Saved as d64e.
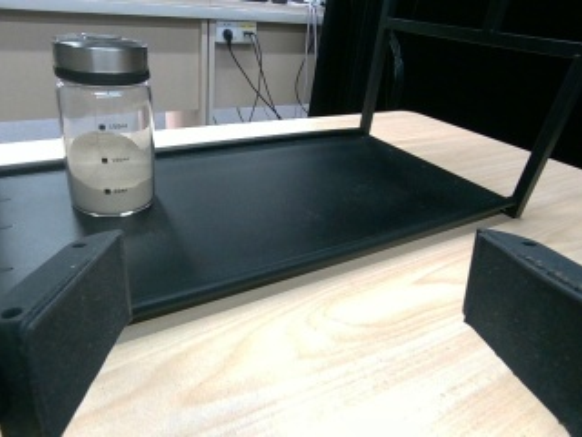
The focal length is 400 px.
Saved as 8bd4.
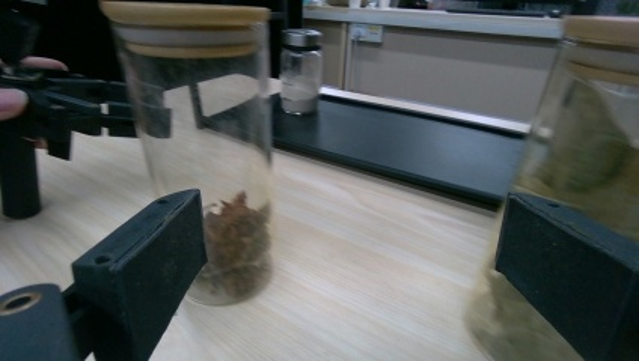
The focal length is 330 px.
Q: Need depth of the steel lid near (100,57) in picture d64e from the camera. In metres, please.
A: Around 0.211 m.
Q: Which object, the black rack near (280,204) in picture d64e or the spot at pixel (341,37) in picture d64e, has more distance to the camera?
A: Farther: the spot at pixel (341,37) in picture d64e
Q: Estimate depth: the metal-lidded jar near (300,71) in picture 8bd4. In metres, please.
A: Roughly 0.442 m from the viewpoint.
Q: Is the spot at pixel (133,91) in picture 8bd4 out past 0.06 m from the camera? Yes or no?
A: yes
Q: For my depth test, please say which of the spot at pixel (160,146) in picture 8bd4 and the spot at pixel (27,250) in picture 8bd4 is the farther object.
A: The spot at pixel (27,250) in picture 8bd4 is farther.
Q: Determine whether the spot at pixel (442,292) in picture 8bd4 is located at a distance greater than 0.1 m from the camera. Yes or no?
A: yes
